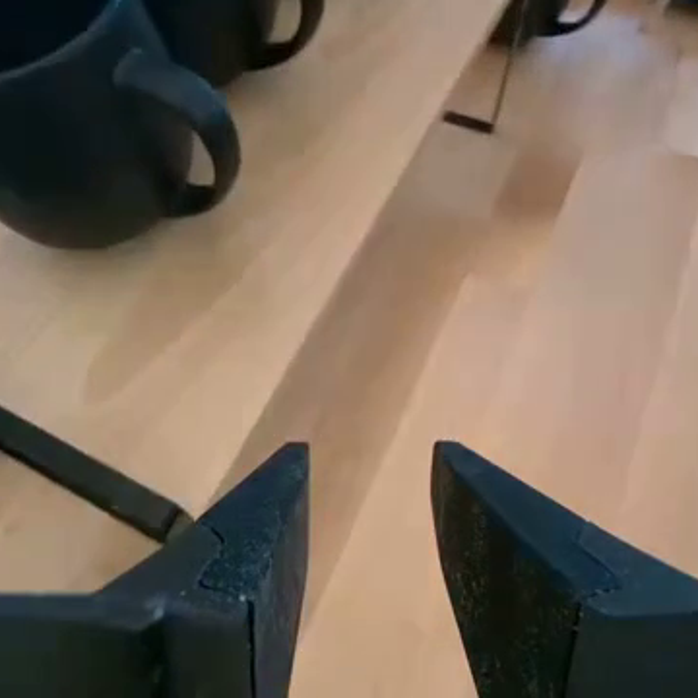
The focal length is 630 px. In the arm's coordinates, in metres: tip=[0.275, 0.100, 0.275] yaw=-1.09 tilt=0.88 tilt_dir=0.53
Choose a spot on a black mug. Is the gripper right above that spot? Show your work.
Black mug: at (63, 117)
Where the gripper would land: (361, 644)
Offset right in the picture ≈ -0.098 m
Offset up in the picture ≈ 0.140 m
Picture right, in the arm's axes = (cos(yaw), sin(yaw)) = (cos(-1.09), sin(-1.09)) = (0.462, -0.887)
Picture up, in the arm's axes = (-sin(yaw), cos(yaw)) = (0.887, 0.462)
Move = offset right × picture right + offset up × picture up = -0.098 × (0.462, -0.887) + 0.140 × (0.887, 0.462) = (0.079, 0.152) m
New position = tip + move = (0.275, 0.100) + (0.079, 0.152) = (0.354, 0.252) m
Length of the move = √(0.079² + 0.152²) = 0.171 m
Lined up (within 0.02 m)? 0.171 ≥ 0.02, so no
